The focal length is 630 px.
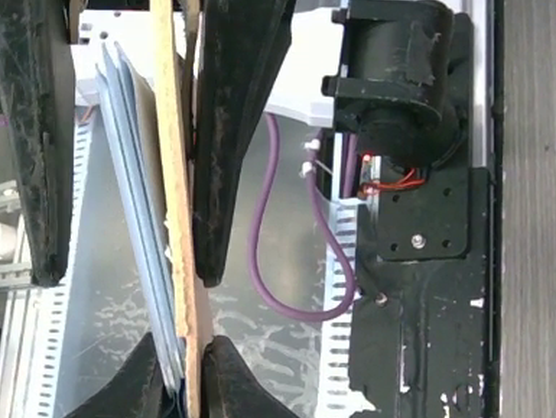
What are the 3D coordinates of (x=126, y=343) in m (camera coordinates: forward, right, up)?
(0.635, -0.160, -0.141)

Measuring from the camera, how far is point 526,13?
51.4cm

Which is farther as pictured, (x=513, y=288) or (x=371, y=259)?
(x=371, y=259)

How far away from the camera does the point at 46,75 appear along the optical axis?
11.4cm

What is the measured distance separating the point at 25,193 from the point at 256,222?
468 millimetres

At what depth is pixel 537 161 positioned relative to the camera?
1.556ft

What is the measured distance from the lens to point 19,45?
111mm

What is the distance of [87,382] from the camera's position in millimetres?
651

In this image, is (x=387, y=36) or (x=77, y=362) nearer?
(x=387, y=36)

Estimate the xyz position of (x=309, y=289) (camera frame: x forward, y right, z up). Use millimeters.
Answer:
(539, 26, -70)

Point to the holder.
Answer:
[168, 130]

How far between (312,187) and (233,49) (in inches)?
17.60

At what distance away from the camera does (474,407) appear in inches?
17.43

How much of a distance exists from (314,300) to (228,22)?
1.422ft

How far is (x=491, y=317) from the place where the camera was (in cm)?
46.2

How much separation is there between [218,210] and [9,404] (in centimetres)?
71.3

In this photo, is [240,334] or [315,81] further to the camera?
[240,334]

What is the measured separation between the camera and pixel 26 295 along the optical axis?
29.55 inches
